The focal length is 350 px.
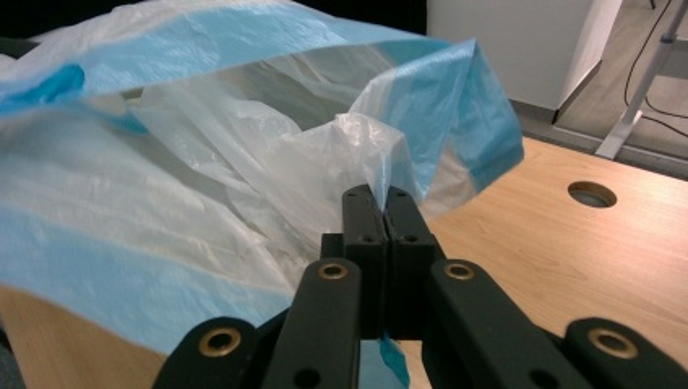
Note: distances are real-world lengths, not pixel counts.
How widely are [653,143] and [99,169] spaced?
198.0cm

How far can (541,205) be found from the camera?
40.4cm

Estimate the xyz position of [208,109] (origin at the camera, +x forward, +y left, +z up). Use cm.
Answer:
(15.2, 5.8, 3.7)

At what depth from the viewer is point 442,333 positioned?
0.224 ft

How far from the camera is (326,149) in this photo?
0.124 m

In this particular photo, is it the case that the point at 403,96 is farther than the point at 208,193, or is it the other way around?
the point at 208,193

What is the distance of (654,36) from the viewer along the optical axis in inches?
94.01

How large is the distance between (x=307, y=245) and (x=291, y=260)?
0.037ft

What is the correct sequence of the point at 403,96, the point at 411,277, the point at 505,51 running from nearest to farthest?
the point at 411,277 < the point at 403,96 < the point at 505,51

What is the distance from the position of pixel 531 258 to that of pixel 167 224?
33.0cm

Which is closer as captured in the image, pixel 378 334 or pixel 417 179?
pixel 378 334

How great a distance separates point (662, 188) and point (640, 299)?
185 millimetres

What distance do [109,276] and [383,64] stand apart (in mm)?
145

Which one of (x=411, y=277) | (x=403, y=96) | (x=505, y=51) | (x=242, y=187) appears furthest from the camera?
(x=505, y=51)

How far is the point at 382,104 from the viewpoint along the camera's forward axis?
0.412 ft

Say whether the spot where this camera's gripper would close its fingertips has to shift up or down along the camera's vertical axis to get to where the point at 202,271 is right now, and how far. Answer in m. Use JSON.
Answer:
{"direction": "down", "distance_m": 0.024}

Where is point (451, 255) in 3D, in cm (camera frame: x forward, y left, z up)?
(35.8, -11.2, -6.1)

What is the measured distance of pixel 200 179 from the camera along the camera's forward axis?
16.3 centimetres

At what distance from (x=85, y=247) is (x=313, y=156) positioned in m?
0.109

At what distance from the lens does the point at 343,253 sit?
87 mm

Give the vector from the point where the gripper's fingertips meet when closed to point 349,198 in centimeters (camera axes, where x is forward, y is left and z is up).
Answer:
(-1.2, 0.7, 0.7)

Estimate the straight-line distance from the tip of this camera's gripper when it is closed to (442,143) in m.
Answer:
0.044

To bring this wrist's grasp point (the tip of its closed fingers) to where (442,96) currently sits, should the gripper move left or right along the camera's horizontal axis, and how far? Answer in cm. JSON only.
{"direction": "right", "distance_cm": 2.8}

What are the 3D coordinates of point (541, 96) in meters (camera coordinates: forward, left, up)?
(1.674, -0.950, 0.473)

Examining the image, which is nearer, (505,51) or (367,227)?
(367,227)

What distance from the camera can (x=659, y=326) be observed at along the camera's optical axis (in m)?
0.286

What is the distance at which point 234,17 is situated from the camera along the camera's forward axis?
0.151 meters
